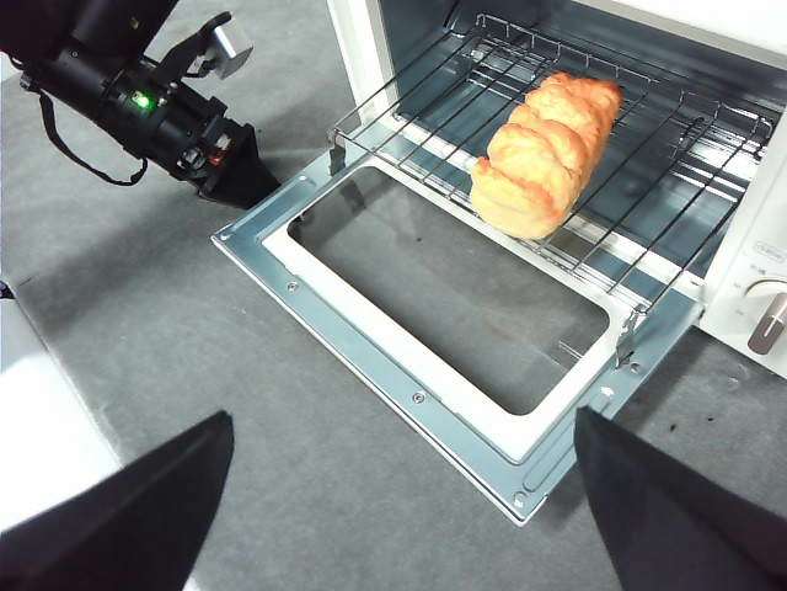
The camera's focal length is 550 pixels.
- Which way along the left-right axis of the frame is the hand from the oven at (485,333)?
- Left.
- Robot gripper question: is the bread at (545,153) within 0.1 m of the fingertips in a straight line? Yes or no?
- No.
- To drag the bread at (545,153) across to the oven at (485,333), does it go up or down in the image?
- Down.
